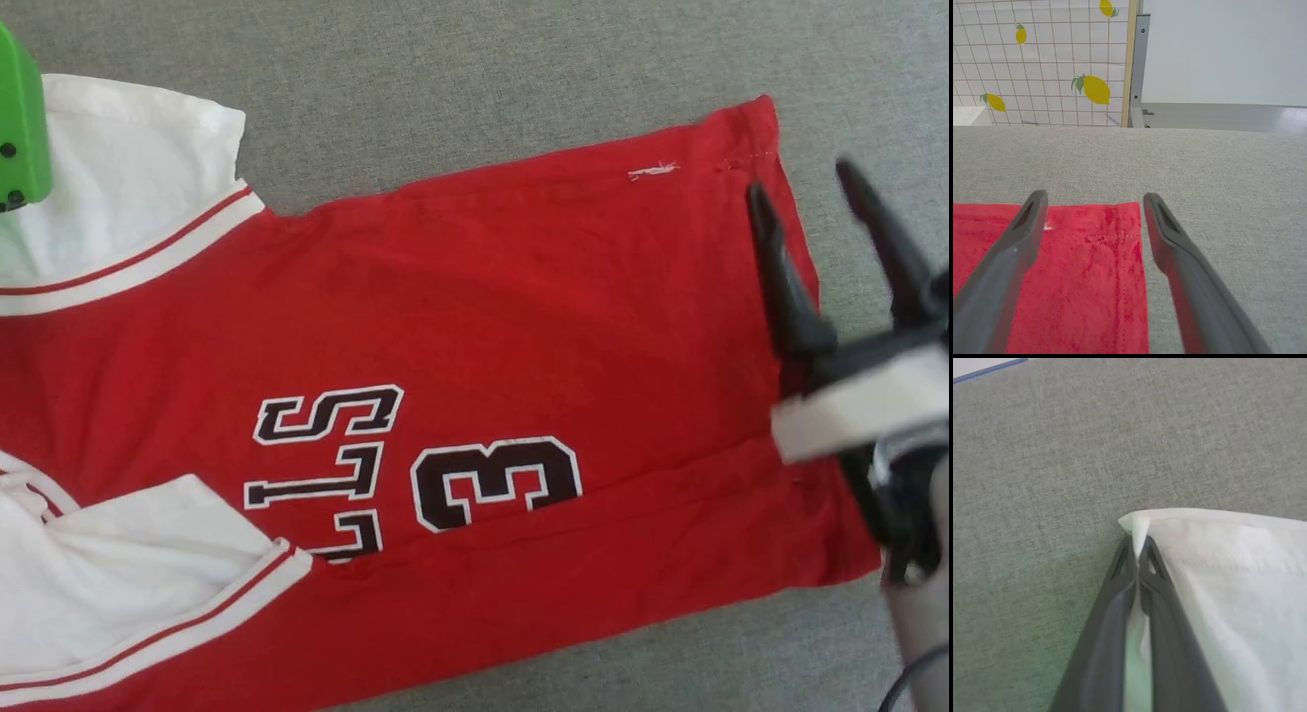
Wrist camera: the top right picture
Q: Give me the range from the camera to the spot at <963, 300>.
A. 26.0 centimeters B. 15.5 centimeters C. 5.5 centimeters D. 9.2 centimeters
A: C
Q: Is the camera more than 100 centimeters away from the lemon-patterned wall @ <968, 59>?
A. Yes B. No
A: B
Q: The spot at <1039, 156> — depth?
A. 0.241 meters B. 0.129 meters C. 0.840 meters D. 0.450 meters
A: A
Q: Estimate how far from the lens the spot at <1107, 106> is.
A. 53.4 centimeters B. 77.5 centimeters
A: B
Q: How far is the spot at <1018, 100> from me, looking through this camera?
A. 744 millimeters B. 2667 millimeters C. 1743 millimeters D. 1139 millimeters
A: A
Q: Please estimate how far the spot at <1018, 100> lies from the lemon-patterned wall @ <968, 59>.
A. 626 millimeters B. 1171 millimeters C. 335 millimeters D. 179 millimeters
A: D
